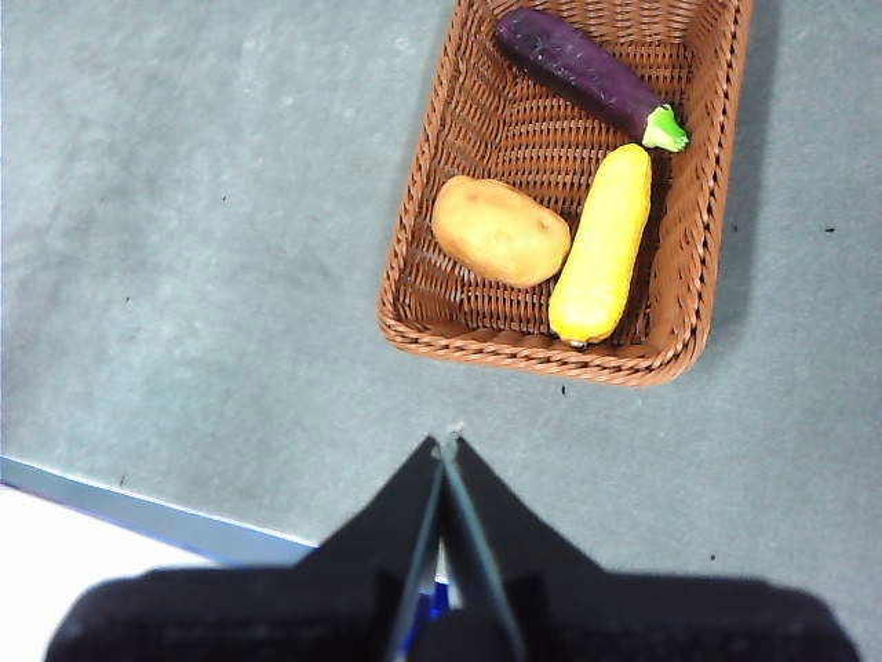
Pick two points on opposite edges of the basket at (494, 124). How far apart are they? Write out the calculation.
Actual span ≈ 19.4 cm
Edges: (414, 157), (725, 197)
Apparent span = √((725 − 414)² + (197 − 157)²) = 314 px
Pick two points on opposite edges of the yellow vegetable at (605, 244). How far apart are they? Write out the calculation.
Actual span ≈ 3.7 cm
Edges: (576, 234), (636, 256)
Apparent span = √((636 − 576)² + (256 − 234)²) = 64 px
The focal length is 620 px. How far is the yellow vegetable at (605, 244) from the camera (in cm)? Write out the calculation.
Depth = focal length × actual span / apparent span = 620 × 3.7 / 64 = 35.8 cm
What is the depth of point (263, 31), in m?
0.596
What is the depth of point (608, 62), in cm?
40.6
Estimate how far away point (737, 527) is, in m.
0.345
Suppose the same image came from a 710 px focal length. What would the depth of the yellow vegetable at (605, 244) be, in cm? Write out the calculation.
Depth = focal length × actual span / apparent span = 710 × 3.7 / 64 = 41.0 cm
